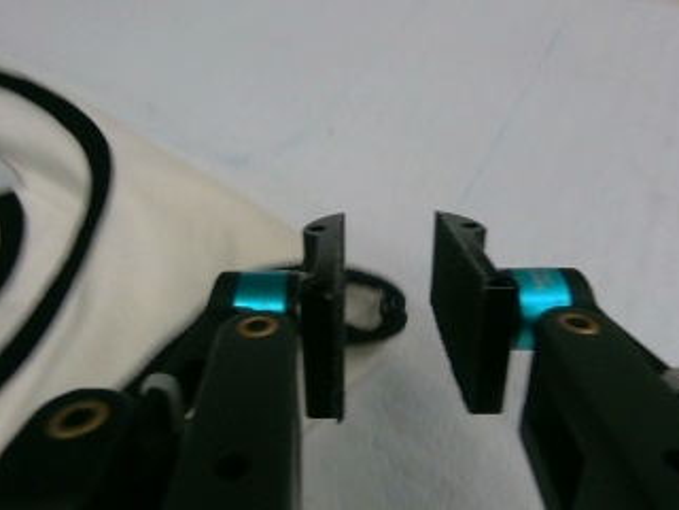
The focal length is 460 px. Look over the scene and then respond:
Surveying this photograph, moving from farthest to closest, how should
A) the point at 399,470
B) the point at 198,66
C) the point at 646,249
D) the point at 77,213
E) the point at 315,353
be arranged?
the point at 198,66 → the point at 77,213 → the point at 646,249 → the point at 399,470 → the point at 315,353

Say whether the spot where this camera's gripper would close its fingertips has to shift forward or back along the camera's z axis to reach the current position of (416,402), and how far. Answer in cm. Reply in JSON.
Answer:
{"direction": "forward", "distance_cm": 1.9}

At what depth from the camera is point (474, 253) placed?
88 mm

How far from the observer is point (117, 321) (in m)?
0.152

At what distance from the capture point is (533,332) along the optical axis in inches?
2.91

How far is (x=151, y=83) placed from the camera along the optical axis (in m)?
0.224

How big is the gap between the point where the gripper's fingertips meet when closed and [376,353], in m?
0.036

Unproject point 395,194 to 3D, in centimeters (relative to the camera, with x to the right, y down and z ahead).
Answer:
(2.1, -2.3, 17.4)

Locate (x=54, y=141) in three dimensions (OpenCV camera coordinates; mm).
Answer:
(-127, -51, 206)

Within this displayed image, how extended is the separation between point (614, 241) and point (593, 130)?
0.181ft

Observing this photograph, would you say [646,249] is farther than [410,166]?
No

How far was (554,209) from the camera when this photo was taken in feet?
0.541

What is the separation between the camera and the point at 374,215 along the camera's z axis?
0.555 ft

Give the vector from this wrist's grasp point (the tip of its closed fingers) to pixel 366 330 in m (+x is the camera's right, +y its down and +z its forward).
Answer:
(-0.002, 0.017, 0.032)

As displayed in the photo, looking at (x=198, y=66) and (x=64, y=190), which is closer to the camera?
(x=64, y=190)

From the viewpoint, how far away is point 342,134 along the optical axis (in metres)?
0.194

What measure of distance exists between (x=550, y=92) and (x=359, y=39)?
0.316 ft

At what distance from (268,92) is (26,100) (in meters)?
0.119

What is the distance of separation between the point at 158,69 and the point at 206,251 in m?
0.121

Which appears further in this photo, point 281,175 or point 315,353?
point 281,175

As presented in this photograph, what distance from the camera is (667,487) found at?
0.144 ft

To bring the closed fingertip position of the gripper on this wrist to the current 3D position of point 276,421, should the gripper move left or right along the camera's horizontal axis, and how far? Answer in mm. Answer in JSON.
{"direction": "left", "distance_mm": 17}

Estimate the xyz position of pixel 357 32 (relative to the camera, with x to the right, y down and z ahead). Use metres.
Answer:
(0.009, -0.114, 0.236)

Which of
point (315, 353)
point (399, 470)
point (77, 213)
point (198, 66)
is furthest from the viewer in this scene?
point (198, 66)

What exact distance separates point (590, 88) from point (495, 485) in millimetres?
171

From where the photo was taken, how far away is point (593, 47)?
0.216 meters

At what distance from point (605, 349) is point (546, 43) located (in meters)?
0.204
